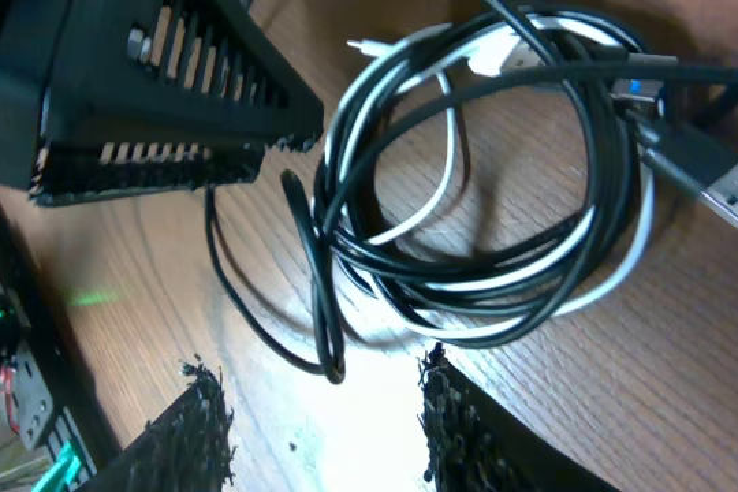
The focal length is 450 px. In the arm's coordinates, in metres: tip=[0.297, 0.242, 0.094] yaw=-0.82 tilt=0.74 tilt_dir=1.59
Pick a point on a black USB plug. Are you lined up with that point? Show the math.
Black USB plug: pixel (685, 155)
Going straight down, the gripper lands at: (451, 340)
Gap right in the image ≈ 0.071 m
Gap up in the image ≈ 0.061 m
Image right, in the arm's axes = (cos(yaw), sin(yaw)) = (cos(-0.82), sin(-0.82)) = (0.682, -0.731)
Image up, in the arm's axes = (-sin(yaw), cos(yaw)) = (0.731, 0.682)
Move = gap right · image right + gap up · image up = 0.071 · (0.682, -0.731) + 0.061 · (0.731, 0.682) = (0.093, -0.010) m
Goal = tip + move = (0.297, 0.242) + (0.093, -0.010) = (0.390, 0.232) m
Length of the move = √(0.093² + (-0.010)²) = 0.094 m
Lined up (within 0.02 m)? 0.094 ≥ 0.02, so no
